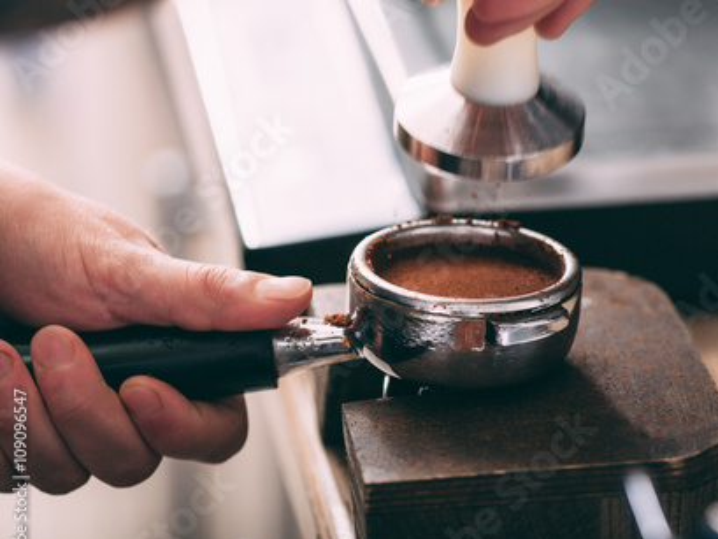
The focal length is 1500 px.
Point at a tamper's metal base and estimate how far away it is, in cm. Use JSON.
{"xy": [487, 130], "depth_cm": 46.2}
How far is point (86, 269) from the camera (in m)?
0.524
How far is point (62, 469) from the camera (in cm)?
52.8
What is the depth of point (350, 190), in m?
0.587
